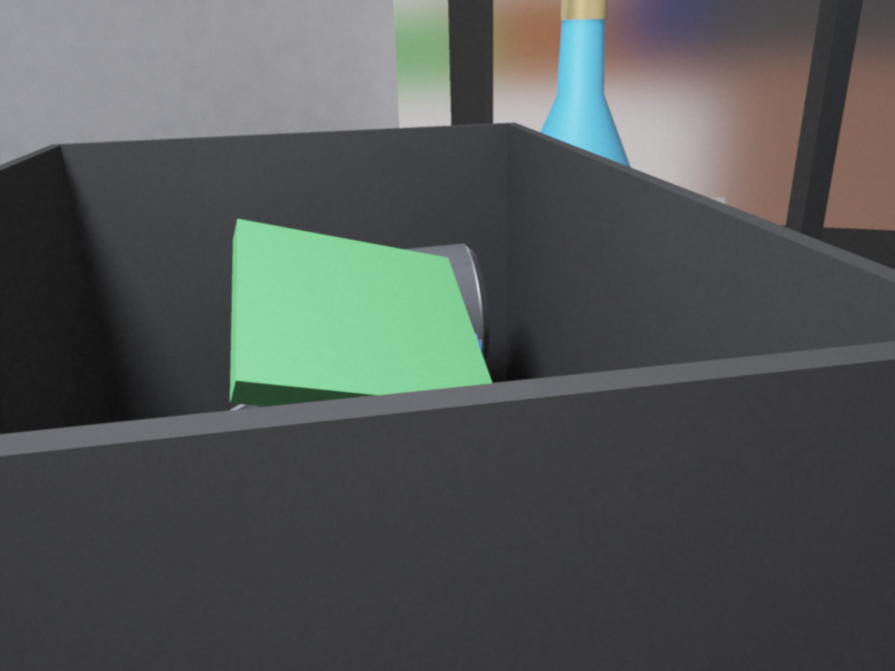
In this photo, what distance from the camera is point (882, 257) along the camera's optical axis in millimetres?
3746

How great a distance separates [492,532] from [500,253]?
16.16 inches

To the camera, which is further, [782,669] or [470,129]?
[470,129]

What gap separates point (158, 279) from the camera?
0.489 meters

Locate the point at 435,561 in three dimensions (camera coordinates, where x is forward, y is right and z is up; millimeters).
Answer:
(127, -2, -40)

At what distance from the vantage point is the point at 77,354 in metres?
0.443

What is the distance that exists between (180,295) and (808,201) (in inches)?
52.40

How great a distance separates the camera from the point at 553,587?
0.135 metres

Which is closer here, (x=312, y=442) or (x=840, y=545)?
(x=312, y=442)

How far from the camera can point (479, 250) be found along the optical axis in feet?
1.713

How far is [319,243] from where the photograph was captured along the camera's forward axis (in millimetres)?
284

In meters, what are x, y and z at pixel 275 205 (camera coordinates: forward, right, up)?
(0.485, -0.116, 0.087)

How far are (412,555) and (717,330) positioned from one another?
16.1cm

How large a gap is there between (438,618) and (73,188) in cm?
42.8

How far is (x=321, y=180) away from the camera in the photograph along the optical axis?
48.4cm

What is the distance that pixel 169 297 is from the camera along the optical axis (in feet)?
1.625

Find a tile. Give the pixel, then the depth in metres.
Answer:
(343, 320), 0.253 metres

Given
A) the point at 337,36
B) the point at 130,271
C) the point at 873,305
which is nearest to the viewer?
the point at 873,305
